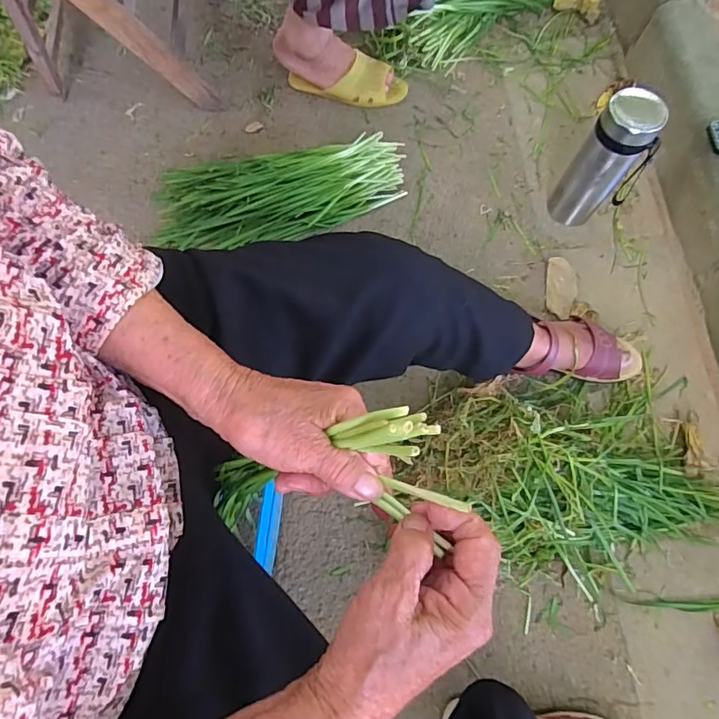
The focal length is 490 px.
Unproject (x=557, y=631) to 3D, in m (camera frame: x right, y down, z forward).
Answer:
(0.285, 0.391, 0.700)

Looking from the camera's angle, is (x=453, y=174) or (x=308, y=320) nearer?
(x=308, y=320)

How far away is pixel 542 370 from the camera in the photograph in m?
0.738

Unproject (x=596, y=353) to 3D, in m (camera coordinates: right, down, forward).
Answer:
(0.367, -0.010, 0.754)

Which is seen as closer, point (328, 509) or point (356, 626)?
point (356, 626)

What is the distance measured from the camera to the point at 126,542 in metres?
0.269

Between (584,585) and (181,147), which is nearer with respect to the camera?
(584,585)

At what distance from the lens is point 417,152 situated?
95.3 cm

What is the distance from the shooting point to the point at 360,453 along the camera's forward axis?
0.988 feet

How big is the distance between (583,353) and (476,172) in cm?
42.6

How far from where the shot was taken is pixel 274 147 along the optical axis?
955 mm

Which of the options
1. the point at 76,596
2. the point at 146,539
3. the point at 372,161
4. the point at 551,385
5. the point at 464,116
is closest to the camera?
the point at 76,596

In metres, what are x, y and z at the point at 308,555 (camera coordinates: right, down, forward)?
(-0.076, 0.291, 0.723)

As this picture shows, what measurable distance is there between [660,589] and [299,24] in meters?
1.116

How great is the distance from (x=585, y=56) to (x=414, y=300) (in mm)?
972

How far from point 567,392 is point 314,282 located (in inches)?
22.11

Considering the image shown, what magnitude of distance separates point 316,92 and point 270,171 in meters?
0.242

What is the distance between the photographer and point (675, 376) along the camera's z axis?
0.824 m

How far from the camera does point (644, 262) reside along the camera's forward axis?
89.1 cm

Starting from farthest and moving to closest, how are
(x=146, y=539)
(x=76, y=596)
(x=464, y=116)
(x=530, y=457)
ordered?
(x=464, y=116) → (x=530, y=457) → (x=146, y=539) → (x=76, y=596)

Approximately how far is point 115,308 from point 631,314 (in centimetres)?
84.9

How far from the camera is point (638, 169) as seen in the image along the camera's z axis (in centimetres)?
80.4

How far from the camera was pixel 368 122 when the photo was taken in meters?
0.972
